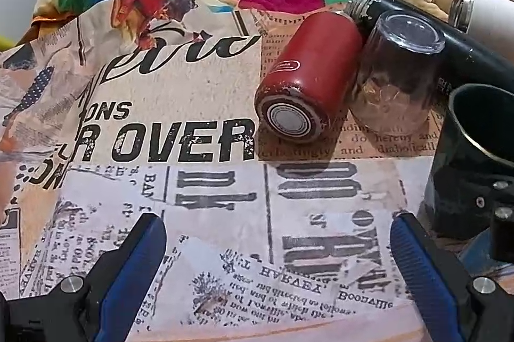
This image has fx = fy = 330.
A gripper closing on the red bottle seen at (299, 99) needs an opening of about 5.5 cm.
